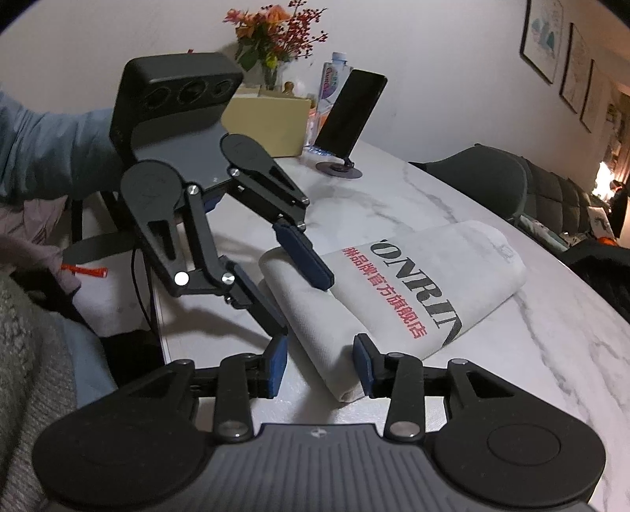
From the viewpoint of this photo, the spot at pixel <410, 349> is 7.3in away.
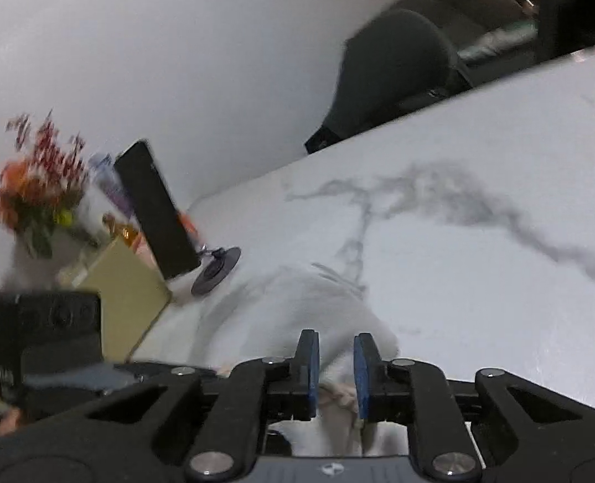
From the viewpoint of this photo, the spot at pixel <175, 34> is 40.0in away.
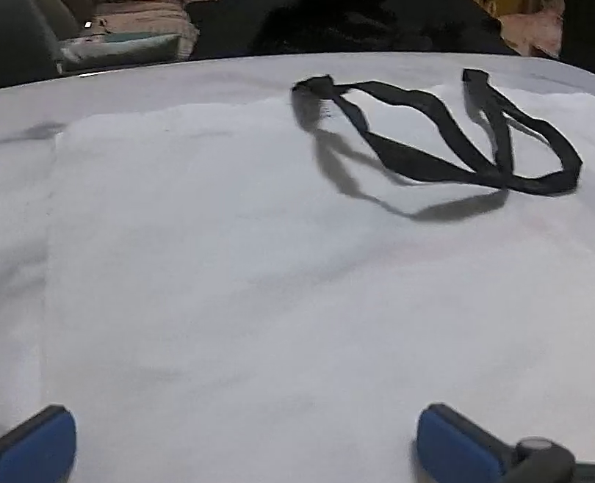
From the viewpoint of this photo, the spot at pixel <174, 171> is 11.6in away.
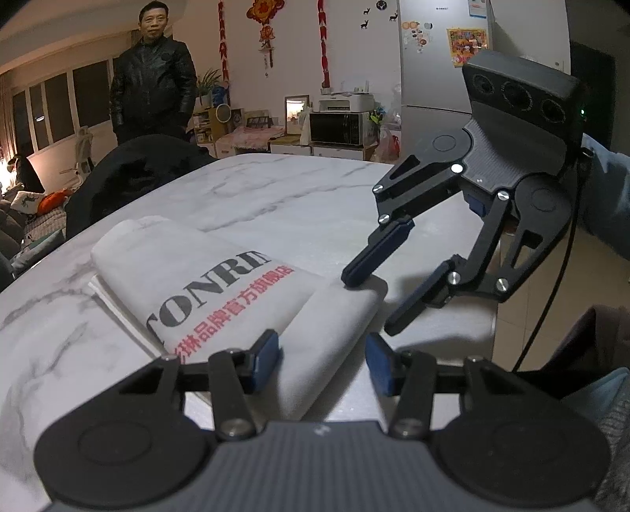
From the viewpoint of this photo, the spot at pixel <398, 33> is 67.2in away.
